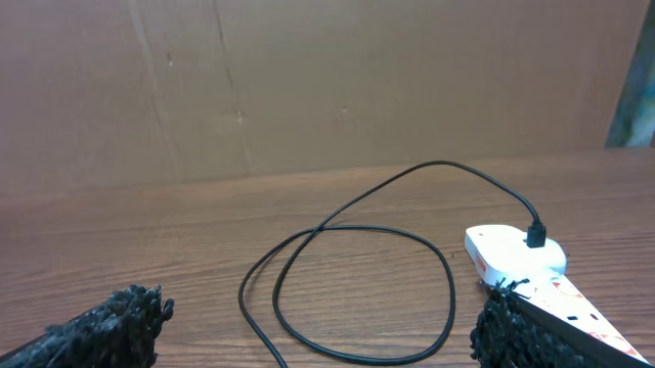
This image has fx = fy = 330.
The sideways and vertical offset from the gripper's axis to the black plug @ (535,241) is 18.6 centimetres to the right and 9.8 centimetres down.
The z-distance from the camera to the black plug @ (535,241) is 29.2 centimetres.
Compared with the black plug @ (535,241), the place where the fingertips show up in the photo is lower.
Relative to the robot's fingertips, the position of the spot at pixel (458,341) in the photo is lower.
